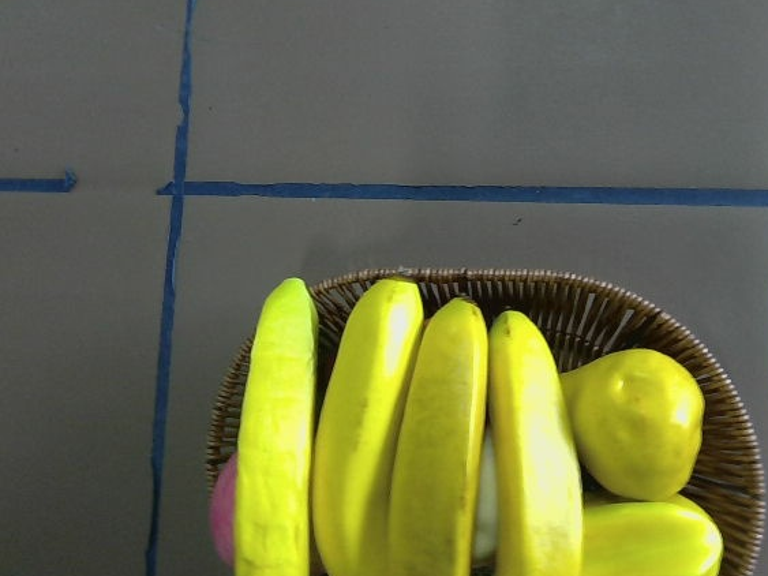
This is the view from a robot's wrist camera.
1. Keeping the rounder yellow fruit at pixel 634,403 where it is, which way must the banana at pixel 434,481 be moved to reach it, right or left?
right
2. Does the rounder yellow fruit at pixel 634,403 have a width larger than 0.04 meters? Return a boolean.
True
